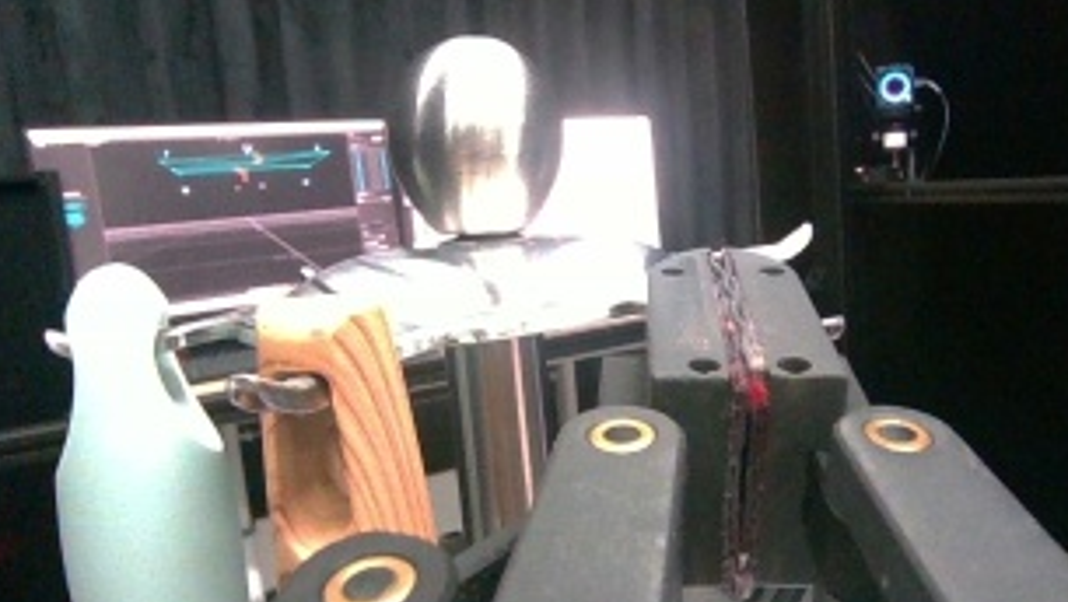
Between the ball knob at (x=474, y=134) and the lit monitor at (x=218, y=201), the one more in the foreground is the ball knob.
